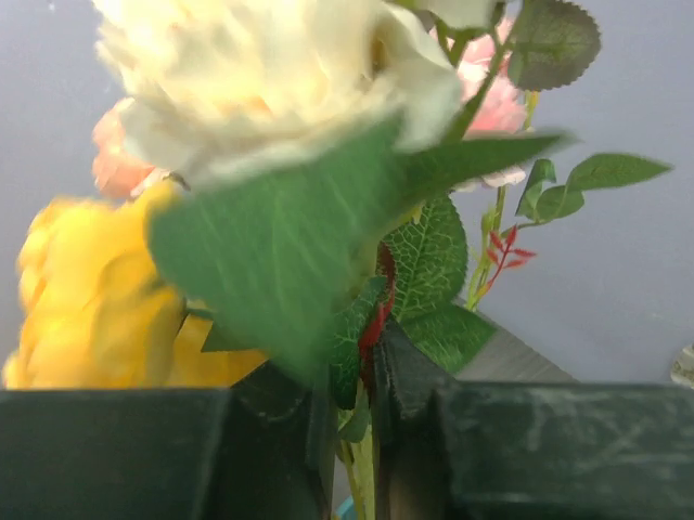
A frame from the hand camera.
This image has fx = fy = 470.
From where this photo was taken, how far away is the point at (587, 260)? Answer in centimetres. Return JSON.
Answer:
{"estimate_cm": 59.3}
Is the point at (605, 316) nearer the camera than the point at (277, 150) is? Return JSON.
Answer:
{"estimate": false}
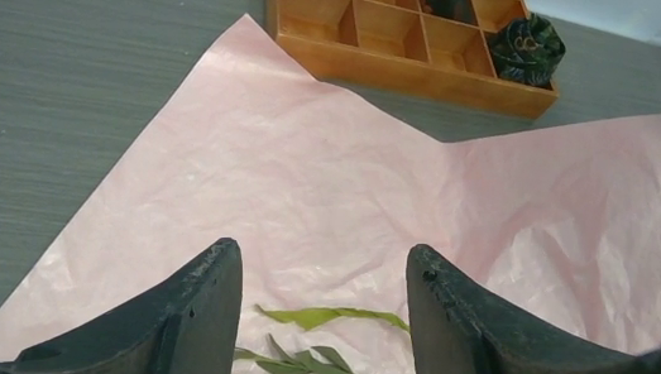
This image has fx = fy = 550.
From where this photo was taken, how far away is the point at (463, 85)? Answer in centimetres. Return JSON.
Answer:
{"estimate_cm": 61.5}
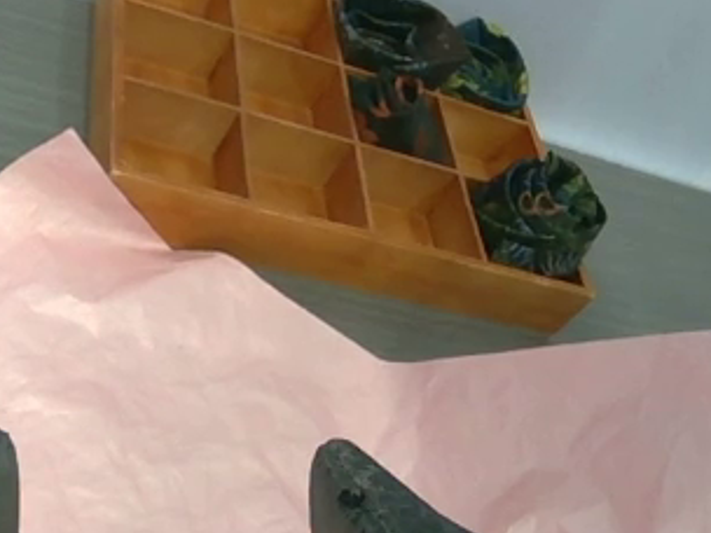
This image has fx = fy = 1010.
From where this photo was taken, how far away is the point at (204, 431)? Answer in centimetres. Return JSON.
Answer:
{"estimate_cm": 53.6}
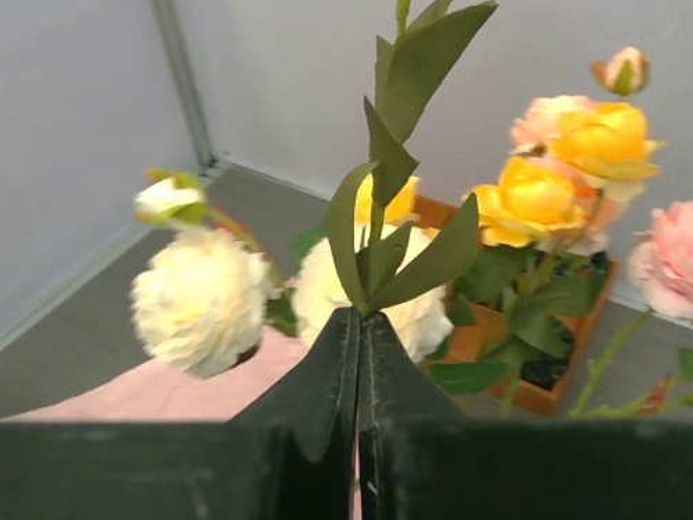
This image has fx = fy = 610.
From where this photo was taken, how far away is the point at (230, 286)? Answer in centimetres. Return JSON.
Answer:
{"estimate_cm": 28.0}
